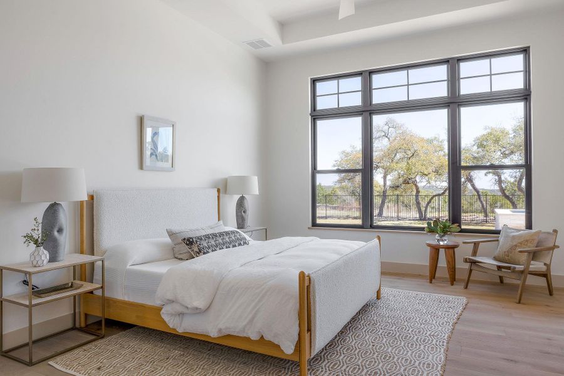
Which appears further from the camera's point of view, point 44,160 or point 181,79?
point 181,79

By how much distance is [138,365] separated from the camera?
98.7 inches

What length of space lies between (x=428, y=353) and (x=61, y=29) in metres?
3.75

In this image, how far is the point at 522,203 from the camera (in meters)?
4.63

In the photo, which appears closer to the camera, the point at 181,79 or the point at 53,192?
the point at 53,192

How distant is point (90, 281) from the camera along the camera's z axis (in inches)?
130

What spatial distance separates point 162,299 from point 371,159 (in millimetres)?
3709

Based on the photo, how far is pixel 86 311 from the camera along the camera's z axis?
3.18 metres

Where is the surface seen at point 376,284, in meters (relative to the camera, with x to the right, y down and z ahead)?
(0.94, 0.96, 3.76)

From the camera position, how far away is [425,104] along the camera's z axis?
5.11 meters

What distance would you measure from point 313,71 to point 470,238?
10.5ft

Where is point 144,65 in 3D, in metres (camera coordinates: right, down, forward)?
(-1.39, -1.24, 3.83)

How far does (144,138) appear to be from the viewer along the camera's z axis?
3799 millimetres

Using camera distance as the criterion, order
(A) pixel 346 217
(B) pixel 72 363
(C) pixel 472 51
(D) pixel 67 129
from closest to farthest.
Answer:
1. (B) pixel 72 363
2. (D) pixel 67 129
3. (C) pixel 472 51
4. (A) pixel 346 217

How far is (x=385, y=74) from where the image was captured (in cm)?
541

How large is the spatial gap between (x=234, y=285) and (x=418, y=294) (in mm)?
2469

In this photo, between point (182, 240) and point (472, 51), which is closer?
point (182, 240)

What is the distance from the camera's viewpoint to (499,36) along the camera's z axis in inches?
182

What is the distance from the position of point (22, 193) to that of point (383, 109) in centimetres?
440

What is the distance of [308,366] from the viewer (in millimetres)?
2463

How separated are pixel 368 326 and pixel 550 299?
218 cm

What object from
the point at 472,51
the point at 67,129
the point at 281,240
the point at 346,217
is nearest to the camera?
the point at 67,129

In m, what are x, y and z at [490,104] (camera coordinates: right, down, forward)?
(2.65, -1.06, 4.80)
